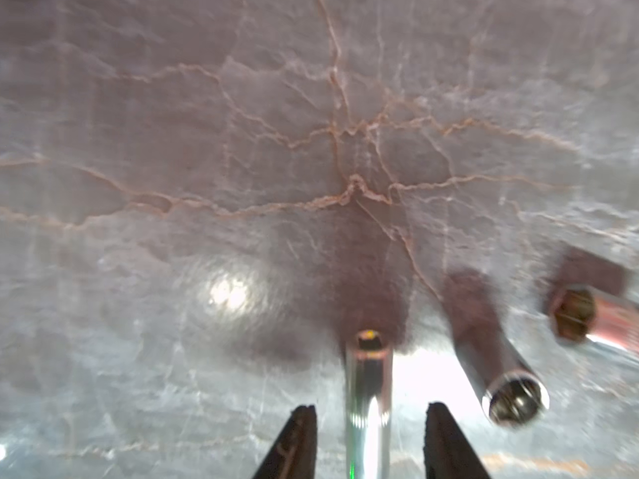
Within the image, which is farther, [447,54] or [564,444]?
[564,444]

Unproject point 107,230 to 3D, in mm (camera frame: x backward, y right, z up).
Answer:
(-110, -62, 3)

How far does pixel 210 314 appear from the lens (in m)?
0.114

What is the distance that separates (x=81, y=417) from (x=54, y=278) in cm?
4.7

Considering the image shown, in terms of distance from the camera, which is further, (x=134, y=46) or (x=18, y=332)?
(x=18, y=332)

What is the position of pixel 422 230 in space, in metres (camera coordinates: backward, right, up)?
(-0.100, 0.033, 0.003)

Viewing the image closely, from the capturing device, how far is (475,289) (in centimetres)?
10.3

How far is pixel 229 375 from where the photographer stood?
119 mm

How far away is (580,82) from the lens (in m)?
0.085

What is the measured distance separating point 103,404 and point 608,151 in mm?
180

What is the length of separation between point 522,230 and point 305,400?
90 mm

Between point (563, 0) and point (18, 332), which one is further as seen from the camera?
point (18, 332)

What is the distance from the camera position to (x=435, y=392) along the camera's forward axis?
0.373 ft

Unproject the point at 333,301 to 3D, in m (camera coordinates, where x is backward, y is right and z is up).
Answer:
(-0.109, 0.005, -0.018)

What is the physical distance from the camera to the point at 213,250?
0.357 feet

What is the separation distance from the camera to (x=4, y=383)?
0.127 metres

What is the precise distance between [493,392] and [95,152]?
12.7 centimetres

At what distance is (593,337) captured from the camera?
0.279ft

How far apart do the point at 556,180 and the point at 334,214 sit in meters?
0.069

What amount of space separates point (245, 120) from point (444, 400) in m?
0.108

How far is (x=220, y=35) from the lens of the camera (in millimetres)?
94
